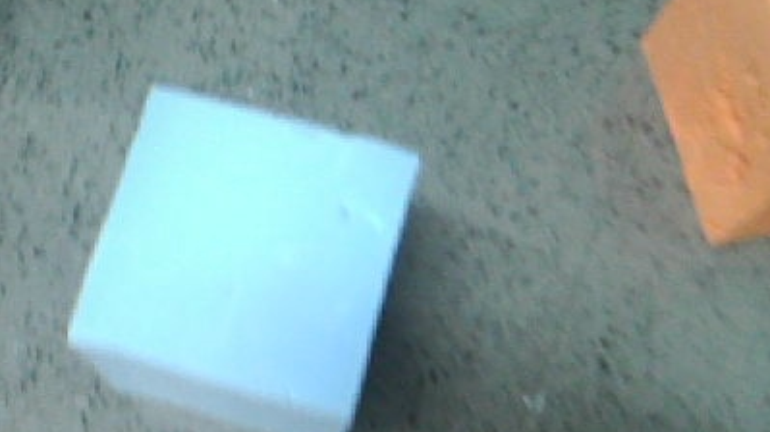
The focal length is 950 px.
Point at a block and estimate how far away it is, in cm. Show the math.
Position in the image: (234, 286)
Opposite edges: (102, 226), (381, 303)
Apparent span = √((381 - 102)² + (303 - 226)²) = 289 px
True span ≈ 6.1 cm
Depth = focal length · true span / apparent span = 950 · 6.1 / 289 = 20.1 cm
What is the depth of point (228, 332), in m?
0.196
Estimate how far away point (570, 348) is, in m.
0.253
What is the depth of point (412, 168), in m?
0.204
